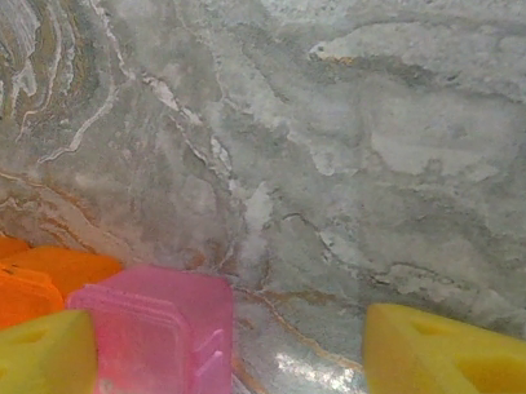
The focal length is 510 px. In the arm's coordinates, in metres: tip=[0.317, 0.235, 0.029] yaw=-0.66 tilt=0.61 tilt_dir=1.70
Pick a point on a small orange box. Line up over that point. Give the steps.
Small orange box: at (3, 301)
Where the gripper would land: (229, 331)
Offset right in the picture ≈ -0.047 m
Offset up in the picture ≈ 0.002 m
Picture right, in the arm's axes = (cos(yaw), sin(yaw)) = (cos(-0.66), sin(-0.66)) = (0.790, -0.613)
Picture up, in the arm's axes = (-sin(yaw), cos(yaw)) = (0.613, 0.790)
Move = offset right × picture right + offset up × picture up = -0.047 × (0.790, -0.613) + 0.002 × (0.613, 0.790) = (-0.036, 0.030) m
Target = tip + move = (0.317, 0.235) + (-0.036, 0.030) = (0.281, 0.265) m
Distance to move = √((-0.036)² + 0.030²) = 0.047 m
Lined up already (within 0.02 m)? 0.047 ≥ 0.02, so no
